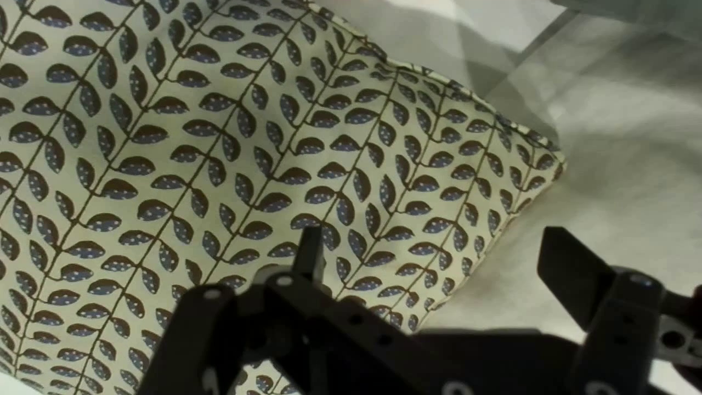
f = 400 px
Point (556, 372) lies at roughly 8.3 cm from the camera.
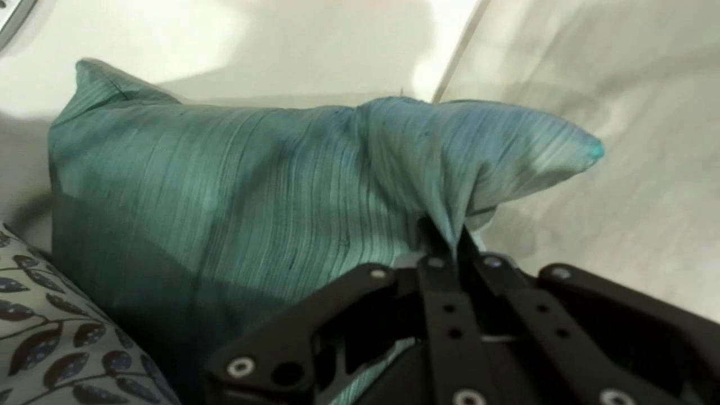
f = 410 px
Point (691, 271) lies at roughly 18.6 cm from the camera.
